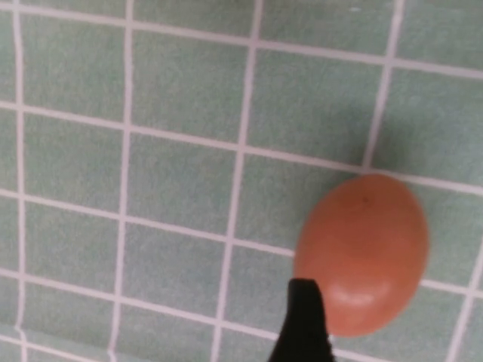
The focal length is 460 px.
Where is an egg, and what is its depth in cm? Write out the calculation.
Position in the image: (363, 245)
Opposite edges: (328, 194), (400, 310)
Apparent size = sqrt((400 - 328)**2 + (310 - 194)**2) = 137 px
True size ~ 4.4 cm
Depth = focal length * true size / apparent size = 460 * 4.4 / 137 = 14.8 cm
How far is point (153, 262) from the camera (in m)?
0.20
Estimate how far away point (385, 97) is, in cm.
16.5
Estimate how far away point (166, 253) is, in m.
0.20
